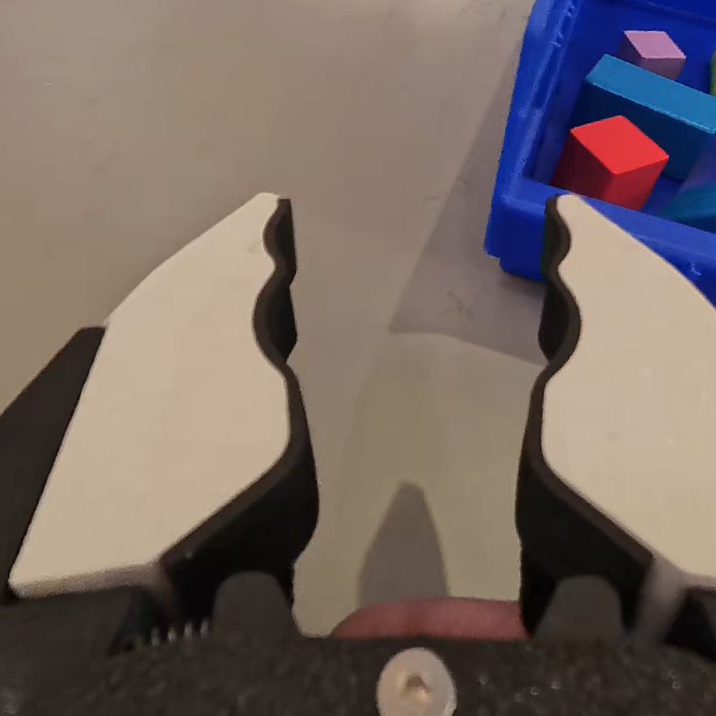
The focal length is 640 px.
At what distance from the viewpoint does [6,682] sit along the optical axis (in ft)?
0.203

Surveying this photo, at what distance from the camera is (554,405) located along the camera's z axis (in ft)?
0.259

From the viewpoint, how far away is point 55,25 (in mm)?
312

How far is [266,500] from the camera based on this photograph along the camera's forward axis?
73 millimetres

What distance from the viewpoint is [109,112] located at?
0.912 feet

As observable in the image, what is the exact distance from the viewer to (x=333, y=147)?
27.4 centimetres

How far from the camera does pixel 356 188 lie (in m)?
0.261
